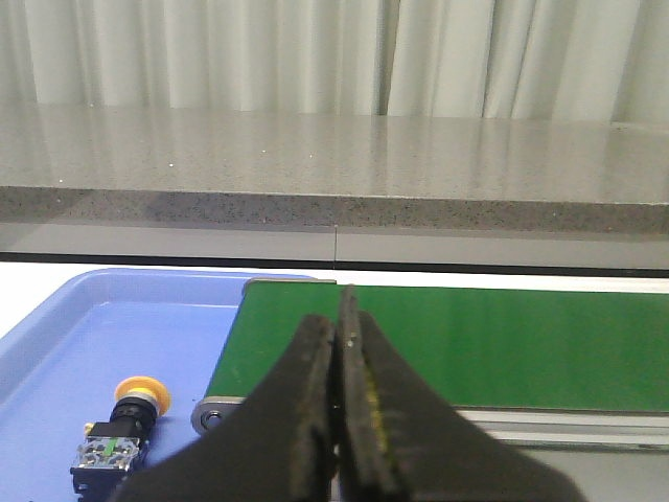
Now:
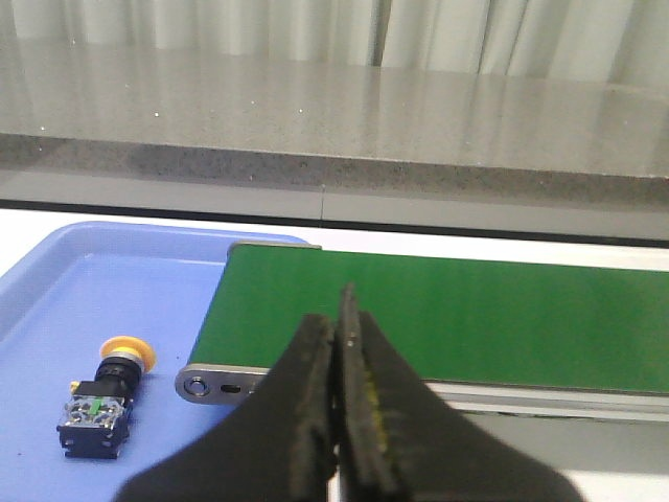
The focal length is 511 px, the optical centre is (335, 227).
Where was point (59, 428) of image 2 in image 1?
[72, 470]
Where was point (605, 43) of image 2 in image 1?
[606, 84]
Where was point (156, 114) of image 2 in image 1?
[170, 165]
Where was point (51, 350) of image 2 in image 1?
[65, 396]
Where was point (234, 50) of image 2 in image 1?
[245, 107]
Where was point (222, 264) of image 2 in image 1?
[236, 305]
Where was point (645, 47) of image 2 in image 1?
[646, 86]
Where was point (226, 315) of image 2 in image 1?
[243, 349]
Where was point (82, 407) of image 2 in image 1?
[96, 448]
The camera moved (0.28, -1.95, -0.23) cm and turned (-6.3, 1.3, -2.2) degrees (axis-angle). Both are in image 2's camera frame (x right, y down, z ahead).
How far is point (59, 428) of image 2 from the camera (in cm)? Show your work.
Match in image 1: (72, 470)
Lens distortion: small
Without the rotation = (72, 470) rotated by (6.3, -1.3, 2.2) degrees = (61, 397)
Disparity in y = 397 - 428 = -31 px
Pixels from centre = 397 - 227 = 170 px
Depth = (focal length * move down - pixels from centre * move ahead) / disparity = (511 * (-1.95) - 170 * (-0.23)) / (-31) = (-996.45 - (-39.1)) / (-31) = -957.35 / (-31) = 30.9 cm
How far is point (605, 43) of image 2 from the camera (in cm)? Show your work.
Match in image 1: (606, 84)
Lens distortion: small
Without the rotation = (606, 84) rotated by (6.3, -1.3, 2.2) degrees = (607, 34)
Disparity in y = 34 - 43 = -9 px, too small to triangulate
Estimated depth: about 107.9 cm
